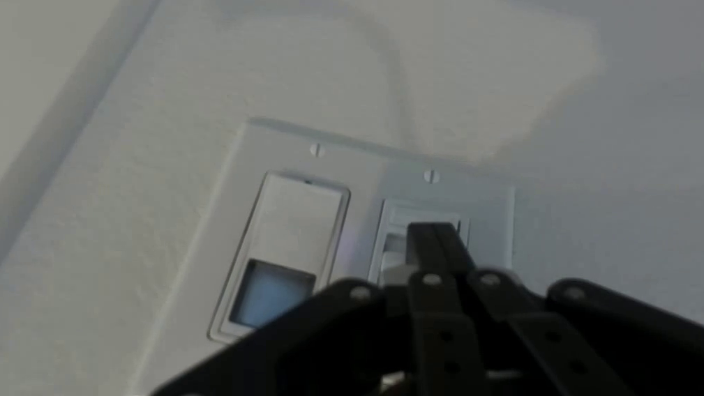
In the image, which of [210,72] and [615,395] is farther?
[210,72]

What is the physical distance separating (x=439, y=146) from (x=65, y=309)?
0.15m

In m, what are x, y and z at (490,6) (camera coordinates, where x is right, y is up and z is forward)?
(0.073, 0.102, 0.275)

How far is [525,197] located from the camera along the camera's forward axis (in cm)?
21.2

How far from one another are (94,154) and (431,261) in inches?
5.41

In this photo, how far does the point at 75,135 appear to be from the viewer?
19.8cm

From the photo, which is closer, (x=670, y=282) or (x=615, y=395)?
(x=615, y=395)

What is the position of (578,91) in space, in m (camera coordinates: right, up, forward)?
(0.108, 0.051, 0.249)

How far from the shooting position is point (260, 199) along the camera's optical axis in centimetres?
19.0

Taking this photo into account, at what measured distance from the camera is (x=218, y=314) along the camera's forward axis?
0.541ft

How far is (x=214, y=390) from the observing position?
0.289 ft

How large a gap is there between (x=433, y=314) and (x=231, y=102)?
0.15 meters

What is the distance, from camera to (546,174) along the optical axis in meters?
0.22

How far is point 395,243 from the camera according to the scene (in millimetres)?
186

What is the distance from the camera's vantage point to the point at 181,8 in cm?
24.3

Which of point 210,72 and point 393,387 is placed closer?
point 393,387

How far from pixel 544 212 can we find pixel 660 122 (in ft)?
0.28

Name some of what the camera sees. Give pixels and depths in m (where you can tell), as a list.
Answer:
- slider switch [402, 219]
- rocker switch [297, 219]: 0.187 m
